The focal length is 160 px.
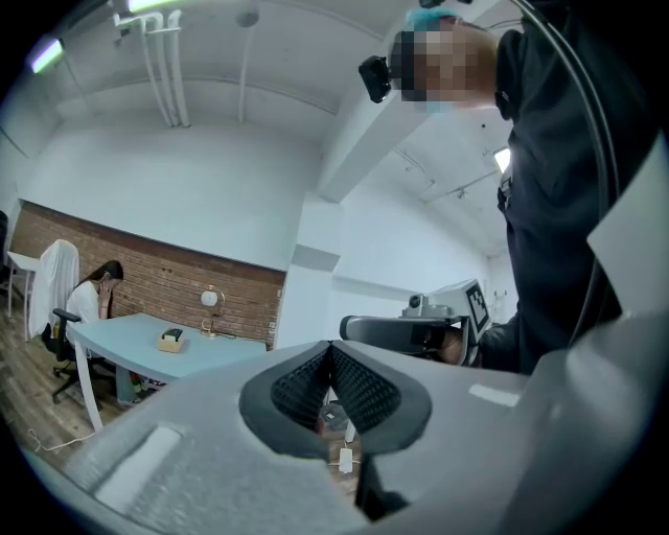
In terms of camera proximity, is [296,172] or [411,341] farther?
[296,172]

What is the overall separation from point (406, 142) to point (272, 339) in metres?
2.751

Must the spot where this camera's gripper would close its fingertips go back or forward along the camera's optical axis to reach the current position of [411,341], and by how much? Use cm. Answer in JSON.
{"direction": "forward", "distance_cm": 2.4}

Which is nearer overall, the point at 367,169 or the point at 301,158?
the point at 367,169

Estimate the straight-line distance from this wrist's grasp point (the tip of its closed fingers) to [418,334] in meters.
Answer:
0.084

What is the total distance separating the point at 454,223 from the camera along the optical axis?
285.5 centimetres

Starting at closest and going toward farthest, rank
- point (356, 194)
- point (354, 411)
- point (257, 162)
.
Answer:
point (354, 411) → point (257, 162) → point (356, 194)

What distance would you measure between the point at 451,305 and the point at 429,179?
2.698 metres

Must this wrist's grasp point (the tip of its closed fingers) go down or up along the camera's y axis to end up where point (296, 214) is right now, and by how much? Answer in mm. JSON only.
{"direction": "up", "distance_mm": 571}

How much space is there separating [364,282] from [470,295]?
5.500 feet

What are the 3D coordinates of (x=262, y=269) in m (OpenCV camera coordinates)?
(-0.650, 0.033, 1.452)

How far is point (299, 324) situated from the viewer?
130.4cm

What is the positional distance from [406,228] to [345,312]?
1.547 m

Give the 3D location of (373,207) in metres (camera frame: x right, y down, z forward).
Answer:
(0.587, -0.790, 2.013)

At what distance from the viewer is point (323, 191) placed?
1.387m

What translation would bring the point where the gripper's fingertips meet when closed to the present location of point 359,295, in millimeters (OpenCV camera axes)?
(338, 302, 1740)

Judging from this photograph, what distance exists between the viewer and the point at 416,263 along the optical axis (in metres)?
2.182

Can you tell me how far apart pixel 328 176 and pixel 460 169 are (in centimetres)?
202.1

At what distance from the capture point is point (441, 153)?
1.563 m

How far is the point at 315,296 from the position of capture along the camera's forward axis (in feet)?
4.614

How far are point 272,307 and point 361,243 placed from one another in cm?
119.7

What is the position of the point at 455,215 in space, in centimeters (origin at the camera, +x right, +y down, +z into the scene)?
(254.8, -102.1, 263.8)

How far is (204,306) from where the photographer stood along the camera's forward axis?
1.174 meters

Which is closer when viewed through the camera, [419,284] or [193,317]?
[193,317]

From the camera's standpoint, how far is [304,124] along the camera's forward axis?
155.5cm

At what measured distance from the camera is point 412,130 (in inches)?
26.29

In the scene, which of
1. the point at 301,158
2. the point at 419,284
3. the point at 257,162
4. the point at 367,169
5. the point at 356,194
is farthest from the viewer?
the point at 419,284
